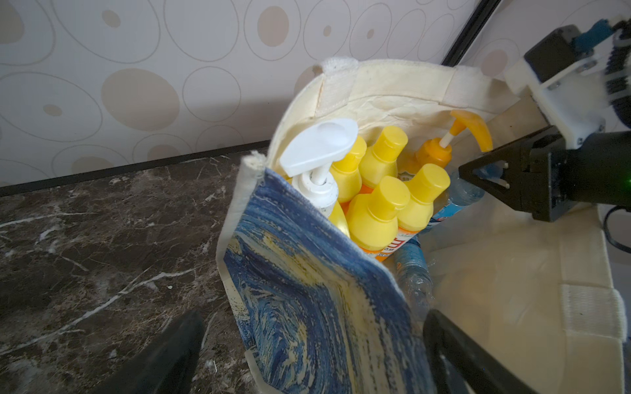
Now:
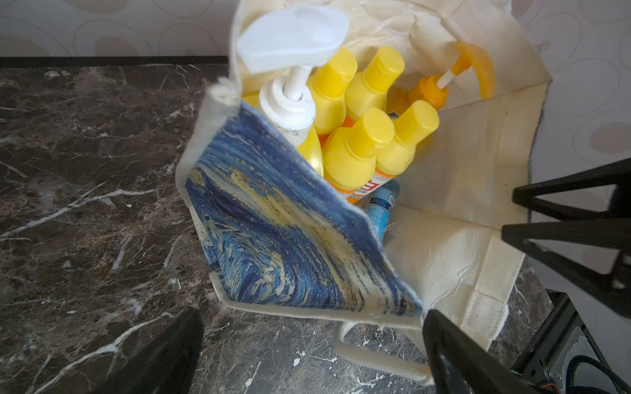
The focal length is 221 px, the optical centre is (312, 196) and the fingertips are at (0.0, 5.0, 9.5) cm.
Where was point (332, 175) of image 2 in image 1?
[358, 238]
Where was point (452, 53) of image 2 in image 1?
[447, 118]
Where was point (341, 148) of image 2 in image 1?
[364, 213]
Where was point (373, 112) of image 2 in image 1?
[388, 180]
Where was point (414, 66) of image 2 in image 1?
[416, 135]
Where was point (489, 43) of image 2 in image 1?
[478, 104]
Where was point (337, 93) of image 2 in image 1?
[352, 168]
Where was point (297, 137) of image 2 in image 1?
[325, 212]
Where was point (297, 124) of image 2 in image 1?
[324, 202]
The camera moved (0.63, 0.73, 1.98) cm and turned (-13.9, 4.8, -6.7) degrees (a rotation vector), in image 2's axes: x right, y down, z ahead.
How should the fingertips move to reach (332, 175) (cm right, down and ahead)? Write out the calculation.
In image 1: (358, 238)
Lens distortion: small, but non-square pixels can throw off triangulation
Depth by eye ≈ 18.4 cm
Right of the camera ≈ 1.6 cm
Down from the camera ≈ -1.6 cm
Offset = (right, down, depth) - fingertips = (1.6, -1.6, 18.4) - (0.0, 5.0, 9.5) = (1.6, -6.6, 8.9) cm
Would closing now pinch that exact spot? no
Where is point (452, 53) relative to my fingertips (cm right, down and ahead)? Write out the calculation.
In image 1: (447, 118)
Lens distortion: small, but non-square pixels can throw off triangulation
Depth by eye ≈ 20.8 cm
Right of the camera ≈ 13.2 cm
Down from the camera ≈ -12.7 cm
Offset = (right, down, depth) - fingertips = (13.2, -12.7, 20.8) - (0.0, 5.0, 9.5) = (13.2, -17.7, 11.3) cm
Would closing now pinch that exact spot? no
